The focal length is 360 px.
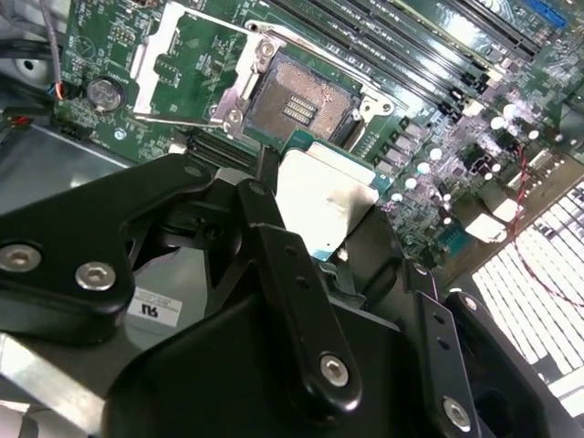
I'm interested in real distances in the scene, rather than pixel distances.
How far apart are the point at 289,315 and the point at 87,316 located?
3.4 cm

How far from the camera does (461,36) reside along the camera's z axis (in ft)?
0.668

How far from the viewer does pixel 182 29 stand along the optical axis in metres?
0.208

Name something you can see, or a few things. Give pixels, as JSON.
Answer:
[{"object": "cpu cover", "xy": [161, 53]}]

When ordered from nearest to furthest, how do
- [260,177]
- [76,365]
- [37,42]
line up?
1. [76,365]
2. [260,177]
3. [37,42]

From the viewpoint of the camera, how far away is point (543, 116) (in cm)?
23.0

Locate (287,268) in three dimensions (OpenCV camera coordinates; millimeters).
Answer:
(-1, 12, 80)

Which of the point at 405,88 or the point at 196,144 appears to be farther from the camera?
the point at 196,144

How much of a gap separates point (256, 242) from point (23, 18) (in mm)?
244

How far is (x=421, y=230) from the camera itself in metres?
0.286

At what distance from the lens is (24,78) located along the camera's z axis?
243 mm

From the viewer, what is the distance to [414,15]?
0.198 m

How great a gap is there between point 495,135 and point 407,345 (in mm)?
205

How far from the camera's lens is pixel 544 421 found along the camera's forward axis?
7.9 cm

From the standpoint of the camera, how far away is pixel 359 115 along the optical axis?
0.230 m

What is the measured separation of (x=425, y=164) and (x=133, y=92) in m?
0.198

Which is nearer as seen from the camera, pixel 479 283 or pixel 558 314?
pixel 558 314

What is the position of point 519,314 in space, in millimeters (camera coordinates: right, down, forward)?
(139, 59, 217)
